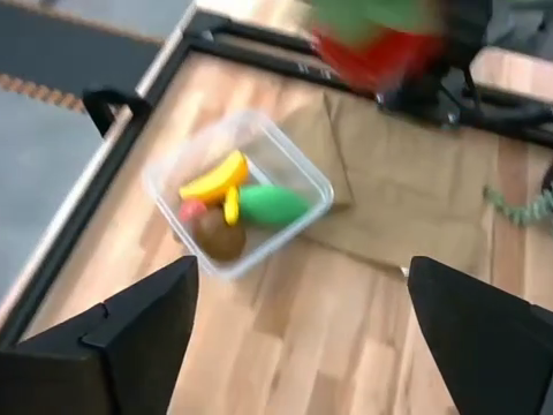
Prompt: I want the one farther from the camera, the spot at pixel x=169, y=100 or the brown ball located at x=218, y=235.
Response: spot at pixel x=169, y=100

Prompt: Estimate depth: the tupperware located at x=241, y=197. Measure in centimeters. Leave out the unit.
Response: 43.9

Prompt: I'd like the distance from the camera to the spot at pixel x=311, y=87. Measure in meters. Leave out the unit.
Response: 0.578

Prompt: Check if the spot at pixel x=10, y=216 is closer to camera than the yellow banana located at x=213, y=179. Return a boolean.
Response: False

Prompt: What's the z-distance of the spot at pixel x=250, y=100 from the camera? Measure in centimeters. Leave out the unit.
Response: 56.3

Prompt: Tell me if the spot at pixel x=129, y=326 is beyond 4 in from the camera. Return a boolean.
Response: False

